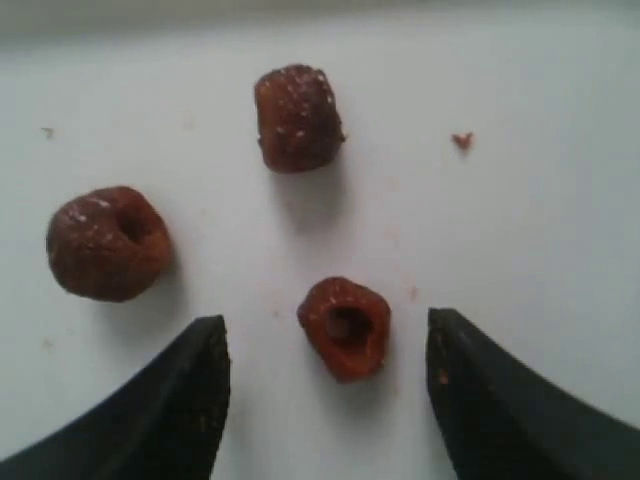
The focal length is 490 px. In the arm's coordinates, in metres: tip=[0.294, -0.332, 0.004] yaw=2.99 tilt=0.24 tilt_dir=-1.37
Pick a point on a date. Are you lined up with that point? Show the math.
Date: at (347, 326)
Spot straight below the gripper: (326, 343)
Error right in the image ≈ 0.005 m
Error up in the image ≈ 0.002 m
Image right, in the arm's axes = (cos(yaw), sin(yaw)) = (cos(2.99), sin(2.99)) = (-0.989, 0.151)
Image up, in the arm's axes = (-sin(yaw), cos(yaw)) = (-0.151, -0.989)
Move = error right × image right + error up × image up = 0.005 × (-0.989, 0.151) + 0.002 × (-0.151, -0.989) = (-0.005, -0.001) m
Target = tip + move = (0.294, -0.332) + (-0.005, -0.001) = (0.289, -0.333) m
Distance to move = √((-0.005)² + (-0.001)²) = 0.005 m
Lined up (within 0.02 m)? 0.005 < 0.02, so yes
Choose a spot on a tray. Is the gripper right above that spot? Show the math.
Tray: at (520, 221)
Spot straight below the gripper: (326, 343)
Error right in the image ≈ 0.049 m
Error up in the image ≈ 0.030 m
Image right, in the arm's axes = (cos(yaw), sin(yaw)) = (cos(2.99), sin(2.99)) = (-0.989, 0.151)
Image up, in the arm's axes = (-sin(yaw), cos(yaw)) = (-0.151, -0.989)
Move = error right × image right + error up × image up = 0.049 × (-0.989, 0.151) + 0.030 × (-0.151, -0.989) = (-0.053, -0.022) m
Target = tip + move = (0.294, -0.332) + (-0.053, -0.022) = (0.241, -0.354) m
Distance to move = √((-0.053)² + (-0.022)²) = 0.057 m
Lined up (within 0.02 m)? 0.057 ≥ 0.02, so no
